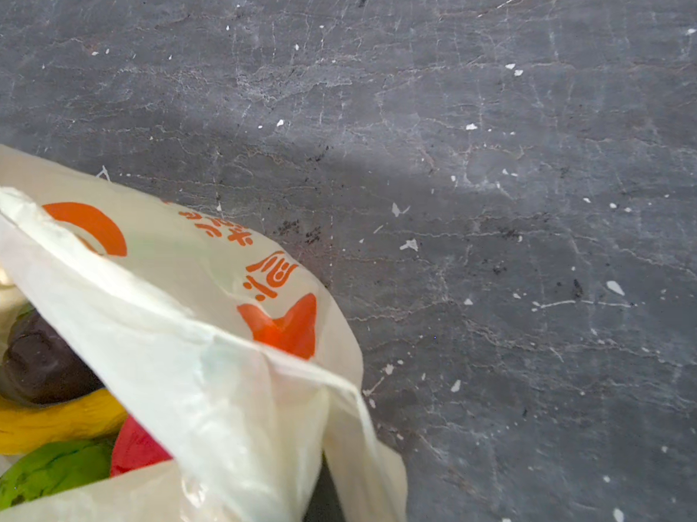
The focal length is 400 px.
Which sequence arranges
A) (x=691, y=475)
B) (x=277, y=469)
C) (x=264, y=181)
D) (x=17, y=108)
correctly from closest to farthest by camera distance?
(x=277, y=469) → (x=691, y=475) → (x=264, y=181) → (x=17, y=108)

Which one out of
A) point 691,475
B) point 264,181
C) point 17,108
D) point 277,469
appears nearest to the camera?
point 277,469

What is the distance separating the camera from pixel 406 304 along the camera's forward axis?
25.1 centimetres

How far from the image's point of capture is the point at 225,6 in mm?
337

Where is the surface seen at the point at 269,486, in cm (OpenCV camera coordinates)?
(-1.5, 3.9, 7.6)

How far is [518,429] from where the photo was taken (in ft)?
0.75

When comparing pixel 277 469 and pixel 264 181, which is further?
pixel 264 181

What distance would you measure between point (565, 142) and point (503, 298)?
0.11m

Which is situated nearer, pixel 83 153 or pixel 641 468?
pixel 641 468

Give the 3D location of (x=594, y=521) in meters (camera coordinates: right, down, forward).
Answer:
(0.115, 0.115, 0.216)

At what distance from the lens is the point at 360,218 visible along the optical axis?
0.883 feet

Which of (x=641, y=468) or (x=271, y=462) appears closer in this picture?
(x=271, y=462)

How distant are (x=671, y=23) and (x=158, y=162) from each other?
0.38 m

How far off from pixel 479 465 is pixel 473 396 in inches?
1.22

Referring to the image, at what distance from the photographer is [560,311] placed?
242 mm

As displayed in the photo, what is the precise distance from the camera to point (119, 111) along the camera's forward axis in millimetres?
318

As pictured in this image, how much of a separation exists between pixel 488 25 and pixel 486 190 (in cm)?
12.9

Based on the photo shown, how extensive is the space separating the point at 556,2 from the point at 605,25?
0.121 feet

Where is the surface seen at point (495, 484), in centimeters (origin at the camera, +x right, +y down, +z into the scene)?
(7.3, 10.6, 22.3)

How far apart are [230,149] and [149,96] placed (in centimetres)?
10.1

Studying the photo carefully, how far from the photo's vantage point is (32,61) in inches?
13.81

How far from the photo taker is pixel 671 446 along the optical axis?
0.726 feet

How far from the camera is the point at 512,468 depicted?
224mm
